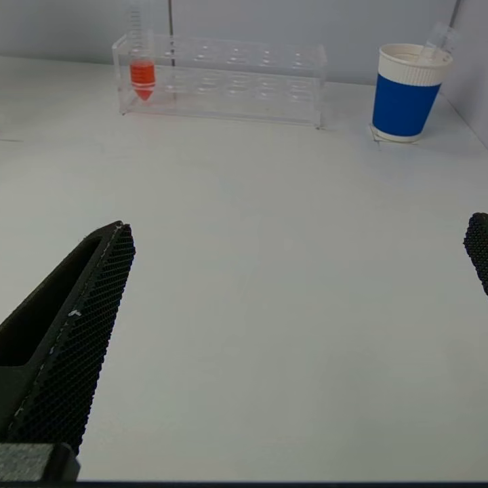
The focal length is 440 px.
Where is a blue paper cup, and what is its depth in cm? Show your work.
Location: (408, 78)
Edges: (406, 142), (416, 45)
Span in the image = √((416 - 406)² + (142 - 45)²) = 98 px
Real span ≈ 11.0 cm
Distance from the camera = focal length · real span / span in the image = 440 · 11.0 / 98 = 49.4 cm
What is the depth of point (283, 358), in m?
0.26
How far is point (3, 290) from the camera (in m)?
0.29
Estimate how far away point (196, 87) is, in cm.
58.1
